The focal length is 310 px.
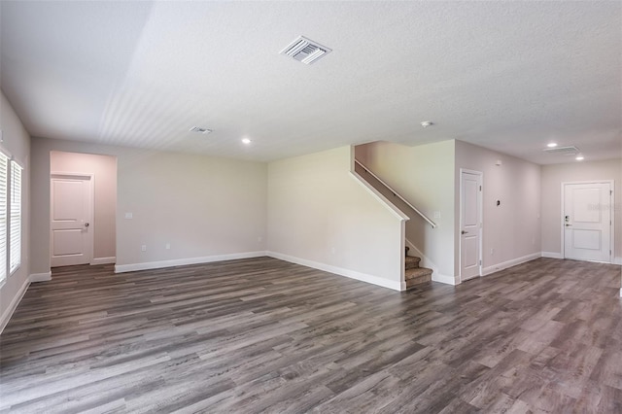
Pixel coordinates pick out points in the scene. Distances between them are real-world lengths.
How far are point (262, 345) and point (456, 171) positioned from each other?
4259 mm

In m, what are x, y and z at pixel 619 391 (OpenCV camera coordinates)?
(2.29, 1.36, 2.29)

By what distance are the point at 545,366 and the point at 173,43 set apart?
395 cm

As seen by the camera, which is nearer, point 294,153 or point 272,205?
point 294,153

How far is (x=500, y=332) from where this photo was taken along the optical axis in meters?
3.34

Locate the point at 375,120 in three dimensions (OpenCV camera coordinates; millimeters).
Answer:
(882, -1173, 4219)

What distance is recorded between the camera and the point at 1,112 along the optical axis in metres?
3.24

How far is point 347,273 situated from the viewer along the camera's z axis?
19.8 feet

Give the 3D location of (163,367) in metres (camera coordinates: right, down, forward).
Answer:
(-1.23, 1.34, 2.58)

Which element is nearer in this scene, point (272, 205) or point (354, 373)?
point (354, 373)

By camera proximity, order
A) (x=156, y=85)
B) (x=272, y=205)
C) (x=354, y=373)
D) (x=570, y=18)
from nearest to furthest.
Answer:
(x=570, y=18) → (x=354, y=373) → (x=156, y=85) → (x=272, y=205)

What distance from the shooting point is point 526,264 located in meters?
7.18

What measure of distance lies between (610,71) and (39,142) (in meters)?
7.90

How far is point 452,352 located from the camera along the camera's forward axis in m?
2.89

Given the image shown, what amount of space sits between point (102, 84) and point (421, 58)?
9.72 feet

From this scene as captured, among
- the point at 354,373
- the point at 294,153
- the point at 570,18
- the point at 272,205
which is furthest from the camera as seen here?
the point at 272,205

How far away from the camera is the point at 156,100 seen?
136 inches

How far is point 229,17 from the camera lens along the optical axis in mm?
1936

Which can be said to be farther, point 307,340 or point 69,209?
point 69,209

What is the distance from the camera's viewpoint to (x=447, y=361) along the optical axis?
2.72 meters

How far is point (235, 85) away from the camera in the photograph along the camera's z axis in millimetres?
2996

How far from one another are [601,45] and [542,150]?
4.70 metres

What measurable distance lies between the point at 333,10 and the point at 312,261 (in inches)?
219
